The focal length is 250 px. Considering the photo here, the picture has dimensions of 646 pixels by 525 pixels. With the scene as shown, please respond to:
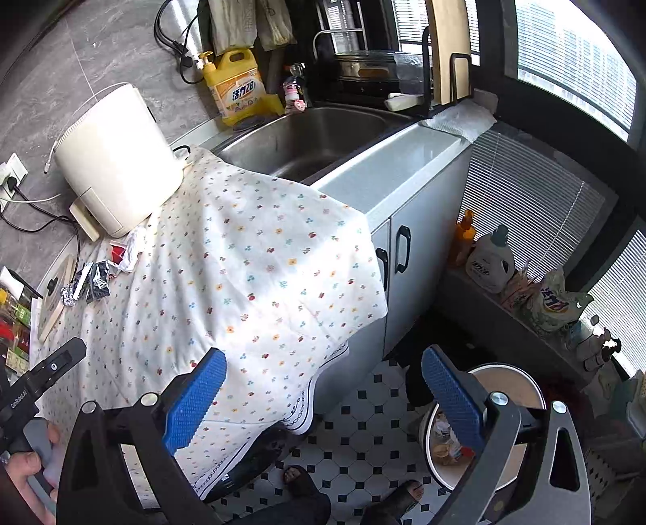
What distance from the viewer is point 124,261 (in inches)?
11.65

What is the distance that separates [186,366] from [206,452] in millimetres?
187

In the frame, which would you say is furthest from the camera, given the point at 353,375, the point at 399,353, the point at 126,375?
the point at 399,353

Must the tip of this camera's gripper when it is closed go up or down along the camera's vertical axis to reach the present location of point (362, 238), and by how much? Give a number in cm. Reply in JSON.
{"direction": "up", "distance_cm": 7.9}

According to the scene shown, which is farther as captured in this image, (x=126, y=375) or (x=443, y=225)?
(x=443, y=225)

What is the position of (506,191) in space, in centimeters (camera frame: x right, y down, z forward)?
(53.5, -25.1, 54.8)

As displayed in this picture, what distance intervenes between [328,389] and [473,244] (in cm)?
64.9

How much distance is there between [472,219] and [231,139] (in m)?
0.759

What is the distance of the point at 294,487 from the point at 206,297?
3.255ft

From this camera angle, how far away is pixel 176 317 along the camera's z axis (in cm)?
23.6

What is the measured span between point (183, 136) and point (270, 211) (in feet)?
1.654

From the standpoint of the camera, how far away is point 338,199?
28.9 centimetres

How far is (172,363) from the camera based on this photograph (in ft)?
0.669

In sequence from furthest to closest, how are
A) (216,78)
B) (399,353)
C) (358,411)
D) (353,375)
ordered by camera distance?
1. (399,353)
2. (358,411)
3. (353,375)
4. (216,78)

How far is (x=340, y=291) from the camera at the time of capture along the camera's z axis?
292mm

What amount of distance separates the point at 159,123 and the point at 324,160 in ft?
1.539

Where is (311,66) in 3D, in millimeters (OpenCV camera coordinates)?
(-27, -516, 446)

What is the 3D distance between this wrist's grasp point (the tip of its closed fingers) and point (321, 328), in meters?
0.173

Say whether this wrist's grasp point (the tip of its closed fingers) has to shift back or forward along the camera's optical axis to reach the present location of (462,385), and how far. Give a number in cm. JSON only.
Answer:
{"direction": "back", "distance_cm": 5.7}

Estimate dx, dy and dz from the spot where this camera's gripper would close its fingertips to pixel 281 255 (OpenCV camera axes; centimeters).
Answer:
(-4.3, -5.9, 12.1)

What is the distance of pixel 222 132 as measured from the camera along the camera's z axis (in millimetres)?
569

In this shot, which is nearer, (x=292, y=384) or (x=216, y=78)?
(x=292, y=384)

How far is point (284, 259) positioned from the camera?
246mm

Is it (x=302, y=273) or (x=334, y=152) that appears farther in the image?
(x=334, y=152)

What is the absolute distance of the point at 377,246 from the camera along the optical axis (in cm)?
35.7

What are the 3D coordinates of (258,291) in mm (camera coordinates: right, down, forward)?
(-61, 14, 230)

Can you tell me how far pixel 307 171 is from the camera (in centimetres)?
59.8
